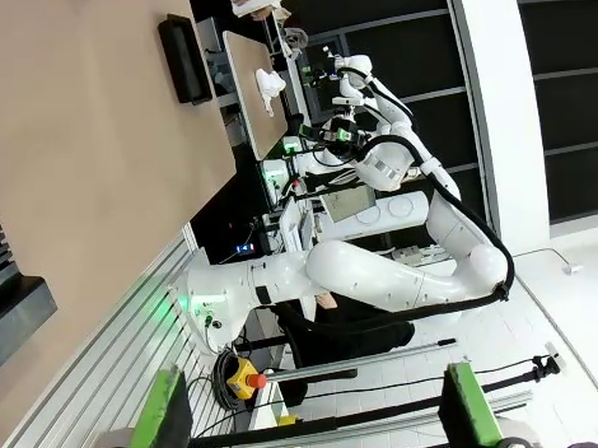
### What's the depth to the surface at [503, 37] in feet?
14.0

### What's the depth to the surface at [575, 416] in feet?
8.7

### What's the depth to the surface at [166, 223] in feet?
2.3

### What's the depth to the surface at [266, 94] in feet?
7.9

### What's the depth to the surface at [262, 269] in feet?
3.4

### What's the depth to the surface at [48, 401] in feet?
1.7

### Find the distance between the surface at [557, 52] and the surface at [48, 401]. Answer in feet.
18.2

### What's the distance from my viewpoint to the surface at [557, 52] in feet?
14.5

